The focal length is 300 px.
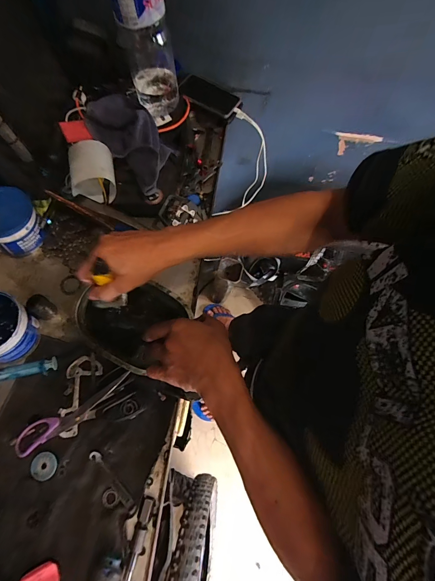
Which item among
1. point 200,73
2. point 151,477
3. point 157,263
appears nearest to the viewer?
point 157,263

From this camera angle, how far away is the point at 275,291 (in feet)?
4.230

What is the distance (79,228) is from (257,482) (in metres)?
0.543

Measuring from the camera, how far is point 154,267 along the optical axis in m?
0.396

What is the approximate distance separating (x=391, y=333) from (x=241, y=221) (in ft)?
0.743

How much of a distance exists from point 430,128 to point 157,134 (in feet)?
2.500

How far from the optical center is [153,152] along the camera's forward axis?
0.558 metres

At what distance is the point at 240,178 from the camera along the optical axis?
108.6cm

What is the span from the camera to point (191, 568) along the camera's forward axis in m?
0.667

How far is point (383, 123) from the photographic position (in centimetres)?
84.3

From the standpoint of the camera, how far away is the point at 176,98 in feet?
2.206

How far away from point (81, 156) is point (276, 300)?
0.955 meters

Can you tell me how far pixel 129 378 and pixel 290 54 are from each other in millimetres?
782

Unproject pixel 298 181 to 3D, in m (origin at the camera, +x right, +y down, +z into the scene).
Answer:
(0.287, -0.393, 1.078)

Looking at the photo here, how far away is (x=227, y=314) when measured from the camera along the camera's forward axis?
140.9 cm

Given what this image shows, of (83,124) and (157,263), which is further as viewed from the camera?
(83,124)

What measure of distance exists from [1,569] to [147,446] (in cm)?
24.2

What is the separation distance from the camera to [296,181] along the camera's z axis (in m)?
1.077

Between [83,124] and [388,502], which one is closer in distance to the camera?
[388,502]

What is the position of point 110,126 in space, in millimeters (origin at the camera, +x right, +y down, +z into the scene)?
(-231, -353, 617)

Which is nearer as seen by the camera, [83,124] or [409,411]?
[409,411]

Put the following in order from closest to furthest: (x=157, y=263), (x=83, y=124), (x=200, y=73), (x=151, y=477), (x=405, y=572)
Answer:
(x=405, y=572)
(x=157, y=263)
(x=151, y=477)
(x=83, y=124)
(x=200, y=73)

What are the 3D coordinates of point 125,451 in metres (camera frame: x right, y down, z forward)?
(-0.145, 0.248, 0.477)
